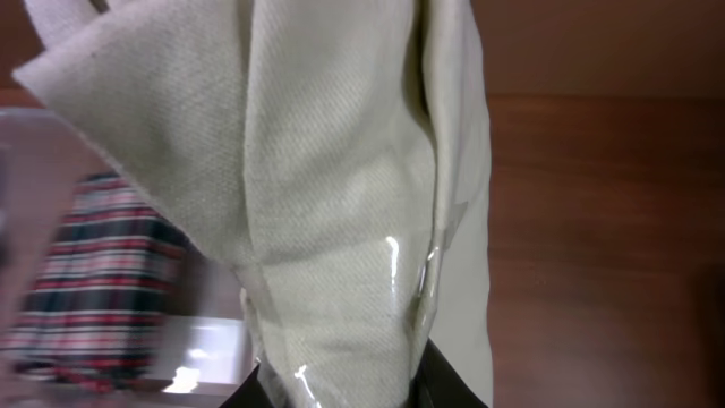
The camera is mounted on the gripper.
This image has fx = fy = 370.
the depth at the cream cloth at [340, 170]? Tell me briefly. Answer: That's 6.9 cm.
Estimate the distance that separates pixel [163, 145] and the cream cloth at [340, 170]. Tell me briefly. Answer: Best guess: 3.1 cm.
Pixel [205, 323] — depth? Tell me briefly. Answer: Maybe 41.1 cm.
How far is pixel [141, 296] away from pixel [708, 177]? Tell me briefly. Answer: Estimated: 70.8 cm.
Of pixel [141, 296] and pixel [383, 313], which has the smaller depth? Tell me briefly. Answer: Should be pixel [383, 313].
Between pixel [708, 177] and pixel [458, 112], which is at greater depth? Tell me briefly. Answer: Pixel [708, 177] lies farther out.
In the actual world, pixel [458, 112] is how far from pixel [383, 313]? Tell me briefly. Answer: roughly 4.5 cm
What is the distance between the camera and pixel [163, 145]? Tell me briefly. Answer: 6.2 cm, roughly.
